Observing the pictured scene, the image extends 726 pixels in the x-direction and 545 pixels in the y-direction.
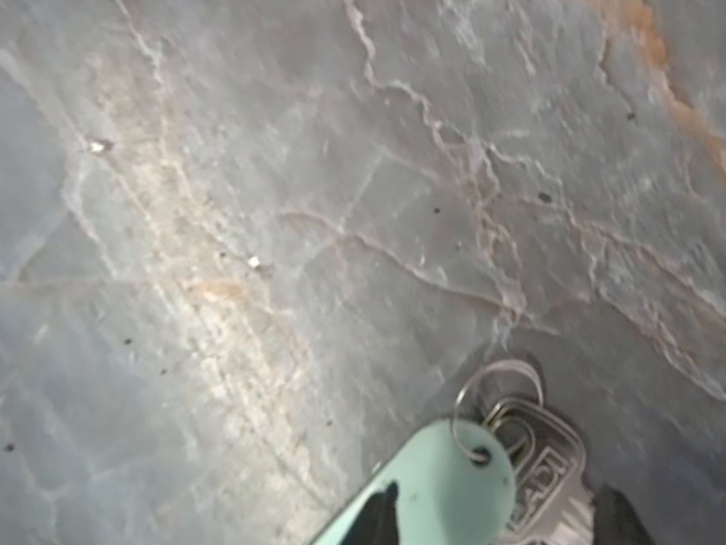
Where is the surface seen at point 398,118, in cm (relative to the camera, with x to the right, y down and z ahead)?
(0.7, -2.6, 11.3)

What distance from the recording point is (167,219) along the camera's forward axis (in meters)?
0.124

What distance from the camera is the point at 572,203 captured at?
109 millimetres

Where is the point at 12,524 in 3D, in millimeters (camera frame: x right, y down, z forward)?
(-61, 41, 139)

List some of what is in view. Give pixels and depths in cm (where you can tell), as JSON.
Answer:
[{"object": "mint tag", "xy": [430, 483], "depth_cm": 11.8}, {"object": "silver key", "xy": [546, 474], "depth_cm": 11.8}, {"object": "small split ring", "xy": [498, 365]}]

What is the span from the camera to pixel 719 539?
11.5 cm

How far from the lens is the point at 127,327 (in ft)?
0.421

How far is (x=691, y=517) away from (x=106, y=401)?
0.110 meters

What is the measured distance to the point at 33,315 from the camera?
0.430ft

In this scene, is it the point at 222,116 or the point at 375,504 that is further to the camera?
the point at 222,116

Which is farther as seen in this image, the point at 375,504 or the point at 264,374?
the point at 264,374

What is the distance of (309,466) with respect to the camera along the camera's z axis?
127 millimetres

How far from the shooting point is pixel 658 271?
109 millimetres

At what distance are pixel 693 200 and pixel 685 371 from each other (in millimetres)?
30

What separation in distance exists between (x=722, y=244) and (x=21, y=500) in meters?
0.136

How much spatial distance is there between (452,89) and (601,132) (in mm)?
28

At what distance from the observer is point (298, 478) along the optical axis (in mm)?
128
